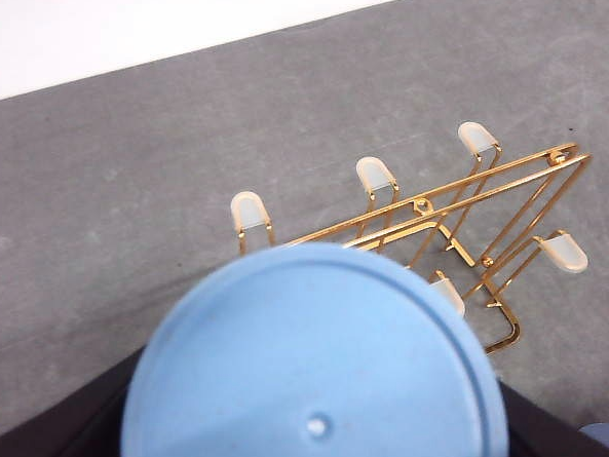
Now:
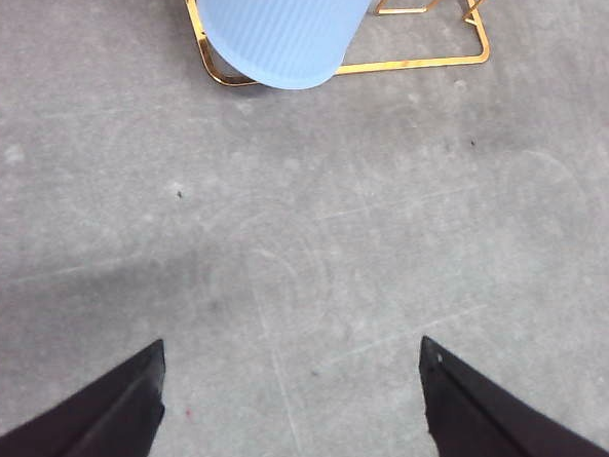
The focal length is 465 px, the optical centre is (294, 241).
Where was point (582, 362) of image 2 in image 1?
out of view
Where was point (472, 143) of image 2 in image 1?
hidden
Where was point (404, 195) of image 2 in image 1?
out of view
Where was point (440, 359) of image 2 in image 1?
on the gripper
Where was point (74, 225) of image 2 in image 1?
out of view
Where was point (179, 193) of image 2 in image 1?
out of view
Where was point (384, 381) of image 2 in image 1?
out of view
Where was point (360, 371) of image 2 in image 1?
out of view
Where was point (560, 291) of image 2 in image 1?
out of view
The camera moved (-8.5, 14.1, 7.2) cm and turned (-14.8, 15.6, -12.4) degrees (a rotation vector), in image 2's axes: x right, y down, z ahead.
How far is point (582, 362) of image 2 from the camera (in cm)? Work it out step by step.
Match in image 1: out of view, so can't triangulate
Estimated depth ≈ 32.9 cm
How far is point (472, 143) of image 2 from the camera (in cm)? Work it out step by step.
Match in image 1: hidden, so can't triangulate
Estimated depth ≈ 34.6 cm
